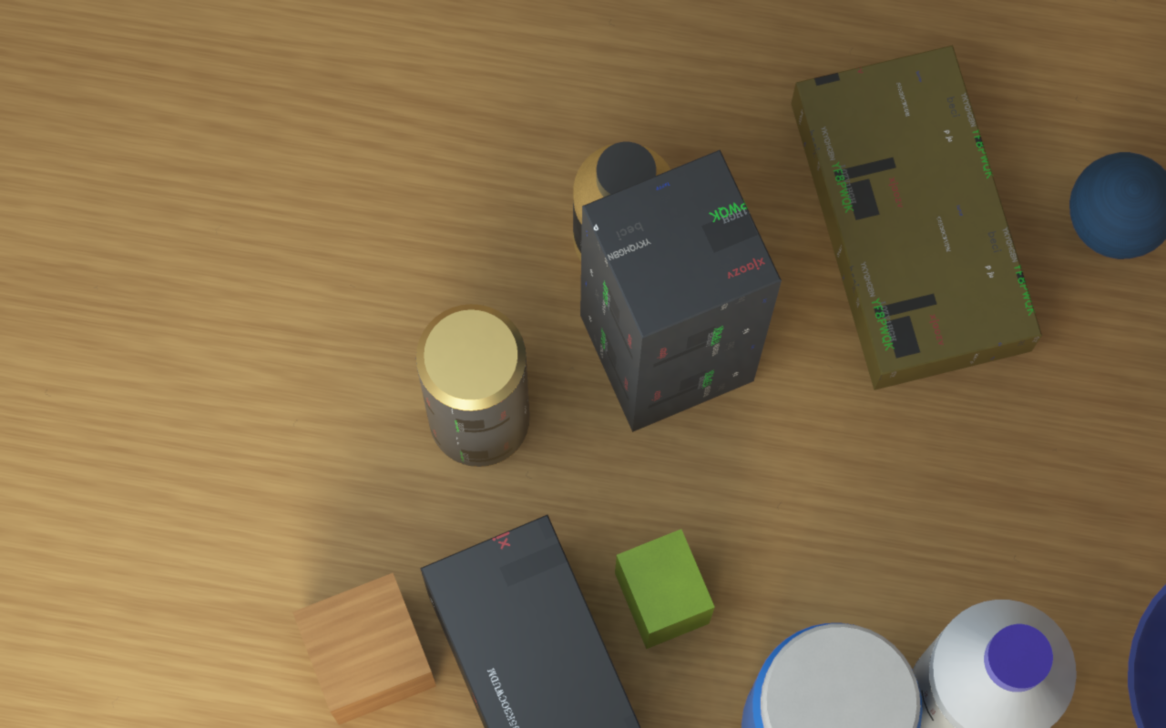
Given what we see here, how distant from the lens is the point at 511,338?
1.286m

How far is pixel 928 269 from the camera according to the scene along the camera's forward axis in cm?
140.0

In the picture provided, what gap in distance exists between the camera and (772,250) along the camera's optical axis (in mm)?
1438

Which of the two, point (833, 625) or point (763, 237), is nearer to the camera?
point (833, 625)

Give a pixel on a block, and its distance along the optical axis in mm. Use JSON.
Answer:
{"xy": [663, 589], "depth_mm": 1338}

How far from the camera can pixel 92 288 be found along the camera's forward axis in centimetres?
143.0

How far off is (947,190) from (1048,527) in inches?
7.28

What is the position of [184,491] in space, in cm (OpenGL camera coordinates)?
(-20.9, -6.7, -140.2)

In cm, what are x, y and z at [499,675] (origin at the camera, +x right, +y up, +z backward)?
(-4.1, -15.2, -130.1)

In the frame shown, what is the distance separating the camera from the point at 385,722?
1372 mm

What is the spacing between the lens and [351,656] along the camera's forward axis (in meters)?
1.327

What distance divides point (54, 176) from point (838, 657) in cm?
50.5

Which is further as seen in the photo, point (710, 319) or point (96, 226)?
point (96, 226)

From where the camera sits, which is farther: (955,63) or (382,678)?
(955,63)

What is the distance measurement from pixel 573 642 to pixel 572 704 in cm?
3.0

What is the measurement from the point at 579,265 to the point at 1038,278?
24.7cm

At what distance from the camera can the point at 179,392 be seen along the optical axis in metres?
1.416

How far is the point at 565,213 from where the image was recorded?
1.442 meters
